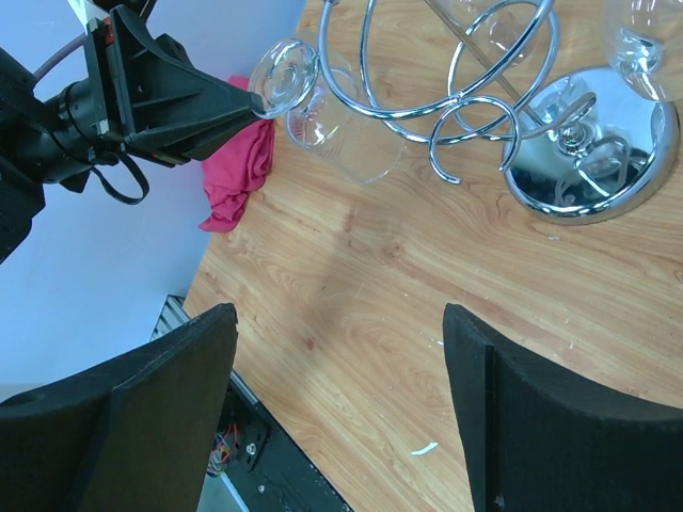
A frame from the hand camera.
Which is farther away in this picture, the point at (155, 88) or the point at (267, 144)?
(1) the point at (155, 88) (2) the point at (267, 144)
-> (2) the point at (267, 144)
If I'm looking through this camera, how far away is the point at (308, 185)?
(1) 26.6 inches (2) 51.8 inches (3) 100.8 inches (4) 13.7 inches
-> (1) 26.6 inches
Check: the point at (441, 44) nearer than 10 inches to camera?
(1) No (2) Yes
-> (1) No
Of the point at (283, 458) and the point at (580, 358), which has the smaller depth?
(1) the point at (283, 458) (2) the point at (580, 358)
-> (2) the point at (580, 358)
